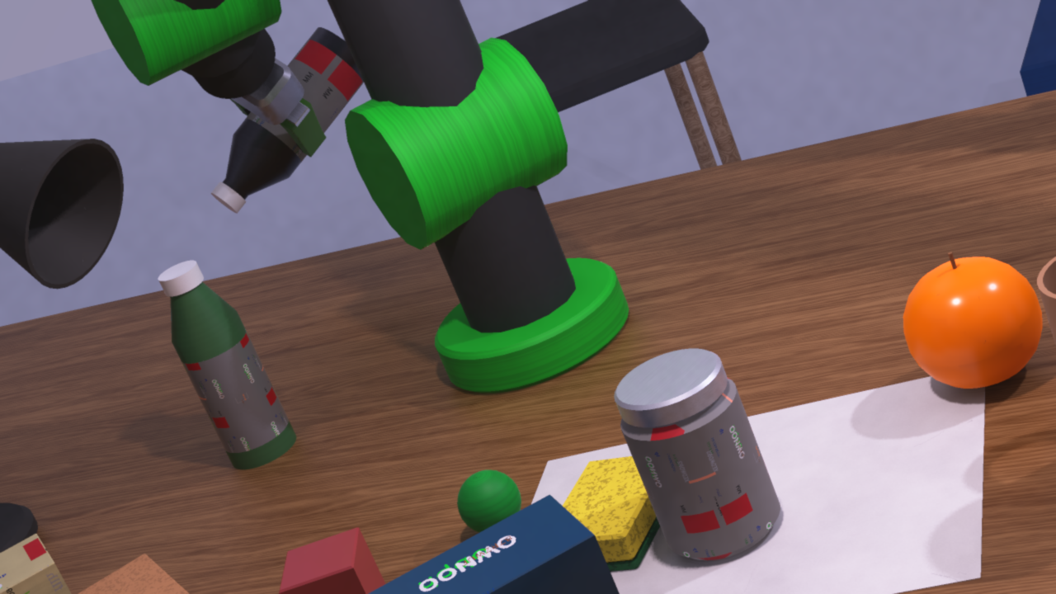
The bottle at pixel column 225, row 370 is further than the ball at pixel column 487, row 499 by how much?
About 0.7 feet further away.
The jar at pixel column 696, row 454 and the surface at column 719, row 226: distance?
Roughly 1.6 feet.
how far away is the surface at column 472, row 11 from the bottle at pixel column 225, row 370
The distance is about 13.1 feet.
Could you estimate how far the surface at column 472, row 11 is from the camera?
It's about 17.5 feet away.
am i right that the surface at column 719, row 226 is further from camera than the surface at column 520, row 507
Yep.
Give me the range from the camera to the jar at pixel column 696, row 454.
Estimated at 3.5 feet.
